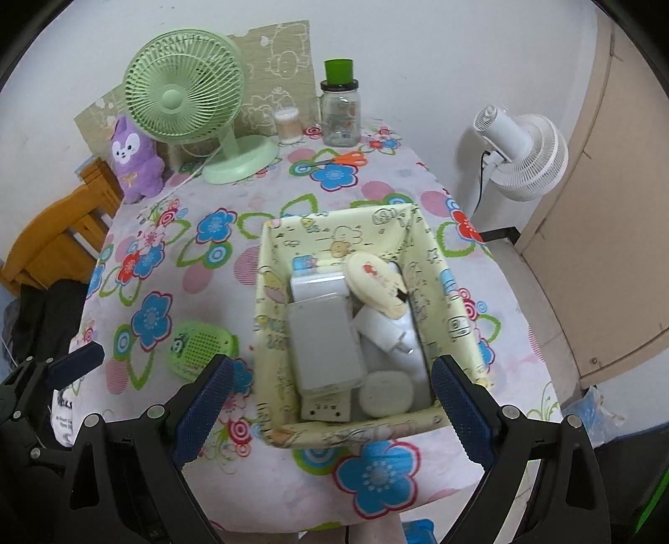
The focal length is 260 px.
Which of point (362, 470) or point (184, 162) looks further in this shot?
point (184, 162)

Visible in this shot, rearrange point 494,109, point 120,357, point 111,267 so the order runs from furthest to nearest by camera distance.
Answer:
point 494,109 → point 111,267 → point 120,357

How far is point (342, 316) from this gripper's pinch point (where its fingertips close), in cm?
9.6

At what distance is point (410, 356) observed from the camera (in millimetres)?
253

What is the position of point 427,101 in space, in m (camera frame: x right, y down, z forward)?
(0.261, -0.509, 0.538)

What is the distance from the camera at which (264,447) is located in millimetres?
222

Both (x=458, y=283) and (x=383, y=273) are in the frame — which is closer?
(x=383, y=273)

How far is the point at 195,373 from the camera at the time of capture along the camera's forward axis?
0.844ft

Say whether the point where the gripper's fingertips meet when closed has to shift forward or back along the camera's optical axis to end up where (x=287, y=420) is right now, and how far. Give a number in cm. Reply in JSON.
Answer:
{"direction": "forward", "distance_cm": 5.3}

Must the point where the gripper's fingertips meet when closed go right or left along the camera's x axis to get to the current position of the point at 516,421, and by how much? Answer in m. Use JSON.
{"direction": "right", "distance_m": 0.059}

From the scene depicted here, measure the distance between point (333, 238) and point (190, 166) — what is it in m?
0.500

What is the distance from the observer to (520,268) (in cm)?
114.0

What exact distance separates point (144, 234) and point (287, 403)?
1.457 ft

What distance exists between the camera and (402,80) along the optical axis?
0.482 meters

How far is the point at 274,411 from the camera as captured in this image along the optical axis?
0.163 meters

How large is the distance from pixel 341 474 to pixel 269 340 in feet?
0.514

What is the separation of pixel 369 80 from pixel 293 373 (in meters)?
0.645

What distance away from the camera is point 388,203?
1.257ft

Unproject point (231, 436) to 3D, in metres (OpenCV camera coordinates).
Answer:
(-0.110, 0.162, 0.229)

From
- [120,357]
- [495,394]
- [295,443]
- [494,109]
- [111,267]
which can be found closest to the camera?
[295,443]

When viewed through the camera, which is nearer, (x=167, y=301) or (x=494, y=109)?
(x=167, y=301)

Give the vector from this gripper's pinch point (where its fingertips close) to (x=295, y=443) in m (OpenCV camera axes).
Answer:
(-0.025, 0.064, 0.013)

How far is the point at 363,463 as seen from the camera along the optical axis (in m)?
0.210

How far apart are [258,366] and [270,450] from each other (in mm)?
123

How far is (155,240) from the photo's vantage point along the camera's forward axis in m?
0.392

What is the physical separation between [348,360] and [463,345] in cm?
9.2

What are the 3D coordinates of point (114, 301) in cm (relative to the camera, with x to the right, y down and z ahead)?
(-38.0, 2.7, 32.8)
